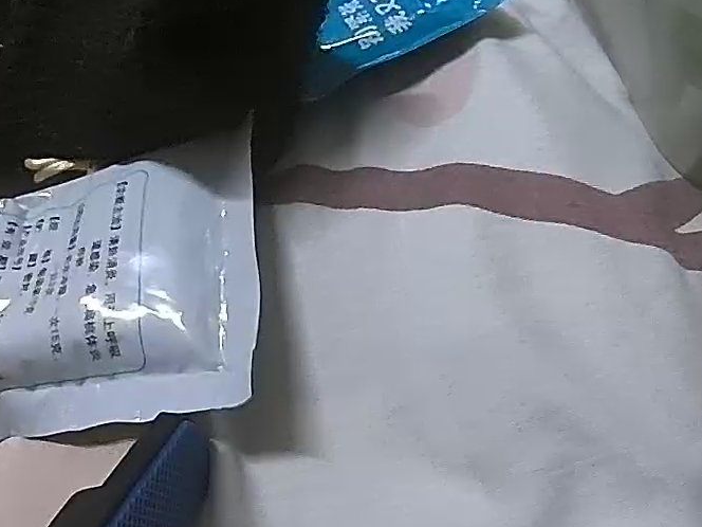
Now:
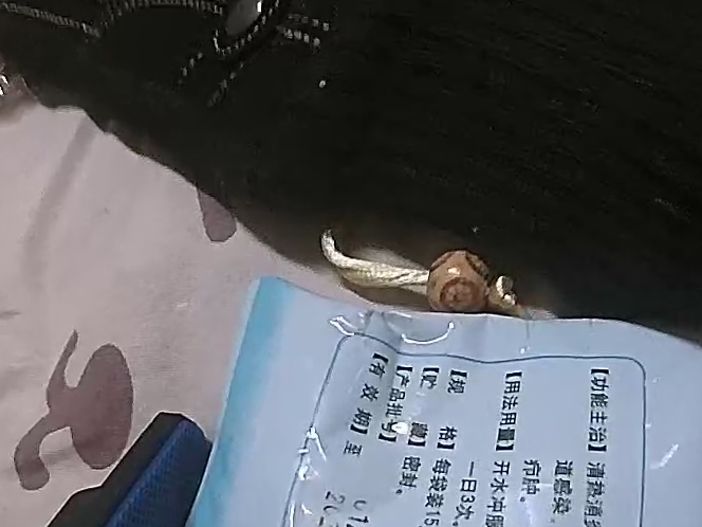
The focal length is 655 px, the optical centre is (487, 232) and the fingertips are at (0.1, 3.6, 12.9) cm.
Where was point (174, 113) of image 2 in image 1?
out of view
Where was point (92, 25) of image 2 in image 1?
out of view
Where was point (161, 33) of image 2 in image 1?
out of view
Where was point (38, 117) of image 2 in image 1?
out of view
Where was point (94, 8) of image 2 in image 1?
out of view
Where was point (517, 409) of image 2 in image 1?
[80, 224]
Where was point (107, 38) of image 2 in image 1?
out of view
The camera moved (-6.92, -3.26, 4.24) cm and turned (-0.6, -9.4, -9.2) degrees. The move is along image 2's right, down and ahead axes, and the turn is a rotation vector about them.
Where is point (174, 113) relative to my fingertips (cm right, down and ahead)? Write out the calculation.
Match in image 1: out of view, so can't triangulate
Depth ≈ 13.6 cm
Right of the camera ≈ -7.2 cm
Down from the camera ≈ -2.7 cm
Offset = (right, down, depth) − fingertips = (-7.2, -2.7, 13.6) − (0.1, 3.6, 12.9) = (-7.3, -6.3, 0.7) cm
Would closing now pinch that exact spot? no
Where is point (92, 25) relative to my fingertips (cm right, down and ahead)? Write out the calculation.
Match in image 1: out of view, so can't triangulate
Depth ≈ 15.8 cm
Right of the camera ≈ -11.5 cm
Down from the camera ≈ -6.0 cm
Offset = (right, down, depth) − fingertips = (-11.5, -6.0, 15.8) − (0.1, 3.6, 12.9) = (-11.6, -9.6, 2.9) cm
Would closing now pinch that exact spot? no
